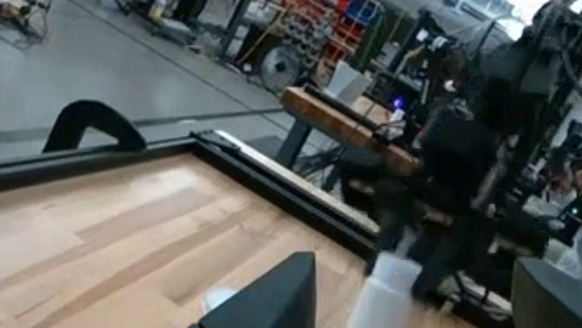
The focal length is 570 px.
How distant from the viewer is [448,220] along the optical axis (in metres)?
0.46

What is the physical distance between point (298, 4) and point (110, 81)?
1.93 meters

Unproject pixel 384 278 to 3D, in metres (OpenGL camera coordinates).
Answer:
(0.072, -0.088, -0.425)

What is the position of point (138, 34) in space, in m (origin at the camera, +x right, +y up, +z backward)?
(-1.389, 1.202, -5.556)

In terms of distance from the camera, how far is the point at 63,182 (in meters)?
0.58

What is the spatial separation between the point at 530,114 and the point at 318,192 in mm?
484

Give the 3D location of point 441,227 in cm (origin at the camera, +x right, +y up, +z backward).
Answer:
(12.7, -5.4, -46.2)

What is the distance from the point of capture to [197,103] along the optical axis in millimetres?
4511

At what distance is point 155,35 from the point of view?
5.66 m

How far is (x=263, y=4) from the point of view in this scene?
214.94 inches

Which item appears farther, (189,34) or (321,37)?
(189,34)

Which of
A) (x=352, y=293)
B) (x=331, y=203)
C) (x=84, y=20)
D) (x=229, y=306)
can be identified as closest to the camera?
(x=229, y=306)

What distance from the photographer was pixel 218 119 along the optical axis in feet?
14.16

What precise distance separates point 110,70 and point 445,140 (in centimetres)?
413.0

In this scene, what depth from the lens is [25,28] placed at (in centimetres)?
402.4

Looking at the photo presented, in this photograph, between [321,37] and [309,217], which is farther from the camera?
[321,37]

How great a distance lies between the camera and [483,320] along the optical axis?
28.80 inches

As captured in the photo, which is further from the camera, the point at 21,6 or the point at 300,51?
the point at 300,51

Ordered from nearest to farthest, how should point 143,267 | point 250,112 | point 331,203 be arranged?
1. point 143,267
2. point 331,203
3. point 250,112

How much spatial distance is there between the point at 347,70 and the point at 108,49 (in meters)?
3.19

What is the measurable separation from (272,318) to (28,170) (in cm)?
51.8

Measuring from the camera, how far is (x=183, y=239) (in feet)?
1.92

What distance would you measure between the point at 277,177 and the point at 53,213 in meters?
0.38
